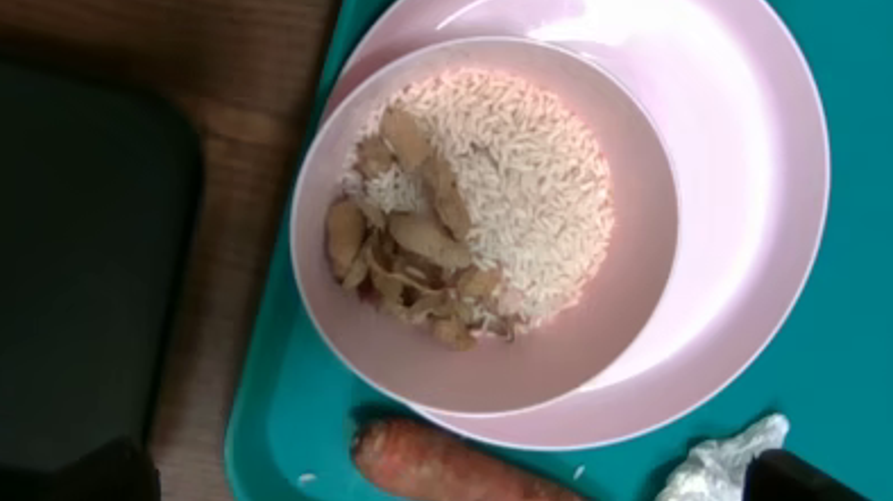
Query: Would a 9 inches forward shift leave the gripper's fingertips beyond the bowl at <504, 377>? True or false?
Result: True.
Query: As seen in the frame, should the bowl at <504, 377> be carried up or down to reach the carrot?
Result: Down.
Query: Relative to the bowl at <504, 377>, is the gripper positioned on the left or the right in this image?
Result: Left.
